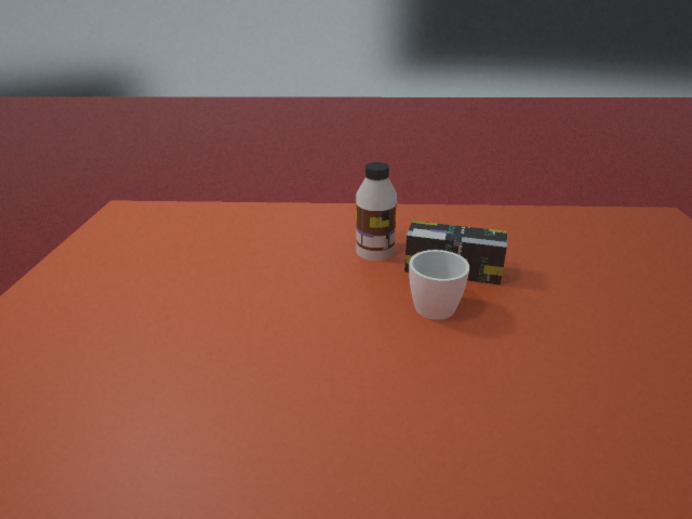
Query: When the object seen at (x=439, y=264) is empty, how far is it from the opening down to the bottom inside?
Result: approx. 2.2 inches
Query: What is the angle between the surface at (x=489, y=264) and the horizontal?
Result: approx. 90°
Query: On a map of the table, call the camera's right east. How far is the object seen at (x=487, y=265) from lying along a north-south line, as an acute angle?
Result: approx. 74°
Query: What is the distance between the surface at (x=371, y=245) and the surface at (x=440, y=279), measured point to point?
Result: approx. 6.1 inches
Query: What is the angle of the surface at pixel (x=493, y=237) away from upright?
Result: approx. 90°
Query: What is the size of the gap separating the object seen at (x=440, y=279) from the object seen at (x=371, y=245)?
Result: approx. 3.4 inches
